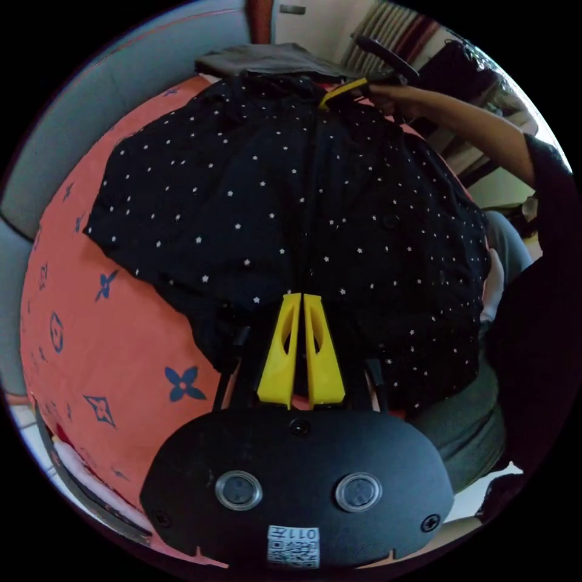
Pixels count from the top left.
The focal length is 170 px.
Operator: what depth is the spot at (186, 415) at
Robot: about 12.4 centimetres
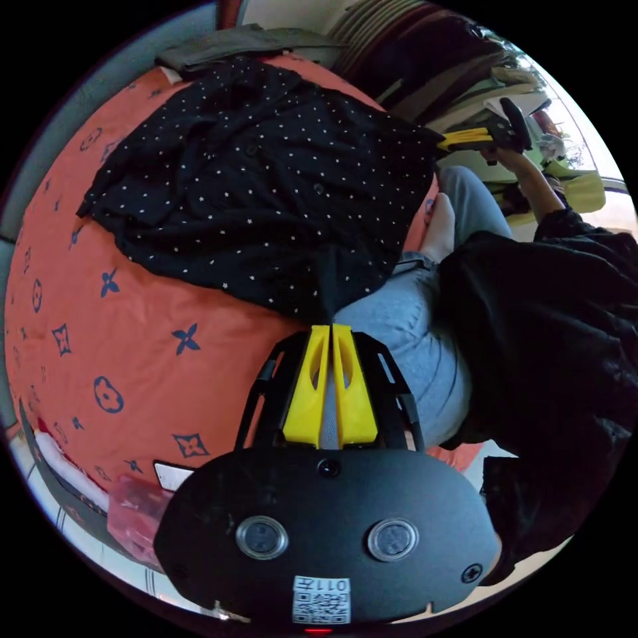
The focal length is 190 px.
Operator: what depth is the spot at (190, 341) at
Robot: about 21.6 centimetres
